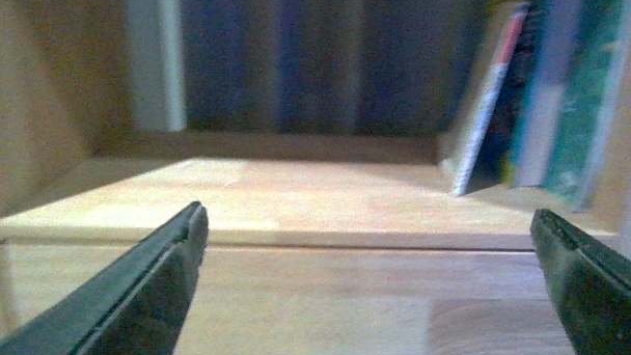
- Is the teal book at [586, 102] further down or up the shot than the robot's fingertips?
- up
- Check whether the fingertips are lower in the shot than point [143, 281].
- no
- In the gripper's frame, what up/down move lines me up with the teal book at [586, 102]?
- down 10.4 centimetres
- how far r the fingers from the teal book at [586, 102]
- 38.5 centimetres
